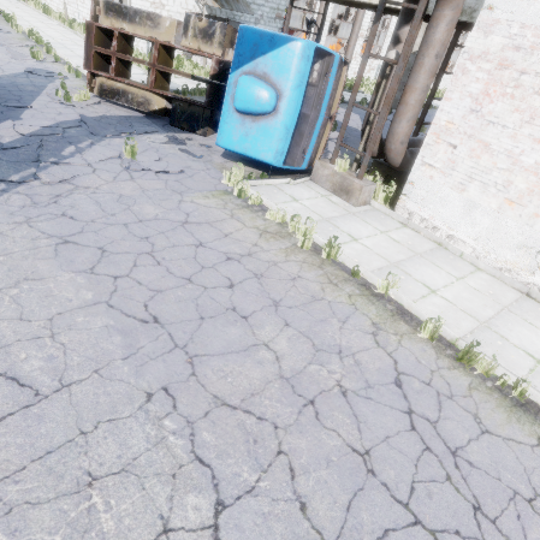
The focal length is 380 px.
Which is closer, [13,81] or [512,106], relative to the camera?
[512,106]

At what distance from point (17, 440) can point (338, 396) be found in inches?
138

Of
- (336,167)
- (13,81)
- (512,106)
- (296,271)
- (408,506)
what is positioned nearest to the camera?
(408,506)

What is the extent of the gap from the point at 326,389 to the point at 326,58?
8232 millimetres

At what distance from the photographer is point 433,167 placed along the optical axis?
9.21 m

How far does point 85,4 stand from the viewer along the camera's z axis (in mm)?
25741

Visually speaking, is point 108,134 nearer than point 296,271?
No

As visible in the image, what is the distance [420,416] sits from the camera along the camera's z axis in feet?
15.9

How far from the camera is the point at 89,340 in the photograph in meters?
4.70

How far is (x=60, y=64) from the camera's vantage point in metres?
16.6

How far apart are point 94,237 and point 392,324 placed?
523cm

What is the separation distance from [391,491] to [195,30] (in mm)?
12471

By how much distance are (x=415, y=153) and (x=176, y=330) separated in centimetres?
898

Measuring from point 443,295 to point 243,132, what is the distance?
6.01 metres

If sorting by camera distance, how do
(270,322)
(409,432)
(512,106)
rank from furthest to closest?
(512,106)
(270,322)
(409,432)

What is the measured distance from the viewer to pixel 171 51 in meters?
12.4

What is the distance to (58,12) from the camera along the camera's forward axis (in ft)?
90.8

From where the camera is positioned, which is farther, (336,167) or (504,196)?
(336,167)

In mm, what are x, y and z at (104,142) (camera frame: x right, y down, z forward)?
(-4421, -3372, 10255)

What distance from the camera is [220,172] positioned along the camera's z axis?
10.2 meters

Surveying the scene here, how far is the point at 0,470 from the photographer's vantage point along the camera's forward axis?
3.30m

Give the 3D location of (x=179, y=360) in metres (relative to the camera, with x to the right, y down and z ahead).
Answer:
(-1.13, 1.14, 4.75)

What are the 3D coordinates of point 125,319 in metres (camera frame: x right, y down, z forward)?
(-1.96, 0.67, 5.14)
